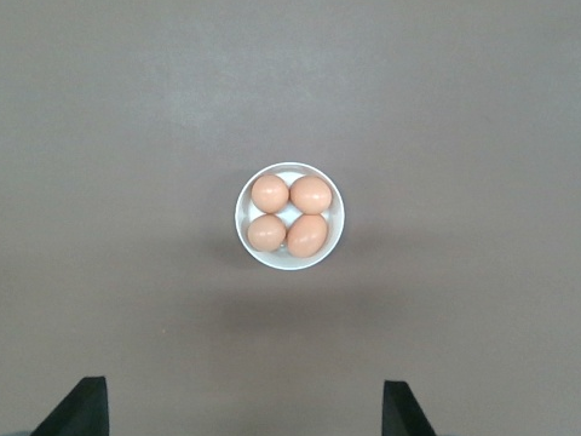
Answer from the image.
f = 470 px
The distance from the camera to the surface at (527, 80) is 55.1 cm.
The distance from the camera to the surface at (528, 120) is 55.8 cm.
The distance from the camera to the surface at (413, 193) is 56.4 cm.
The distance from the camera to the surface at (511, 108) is 55.5 cm.
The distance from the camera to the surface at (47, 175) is 54.2 cm.
